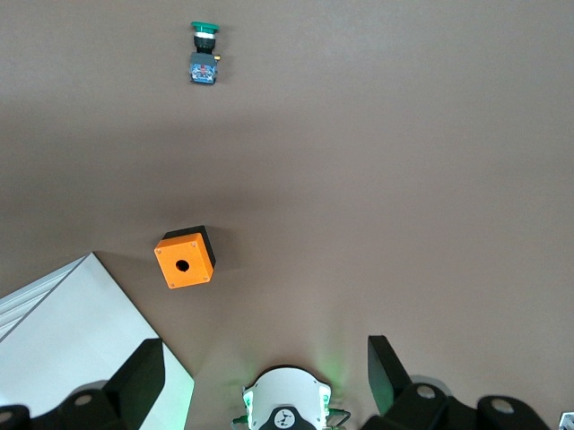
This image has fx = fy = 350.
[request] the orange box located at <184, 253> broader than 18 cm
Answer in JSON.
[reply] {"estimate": false}
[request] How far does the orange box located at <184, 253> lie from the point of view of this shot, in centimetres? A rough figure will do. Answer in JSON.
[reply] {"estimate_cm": 55}
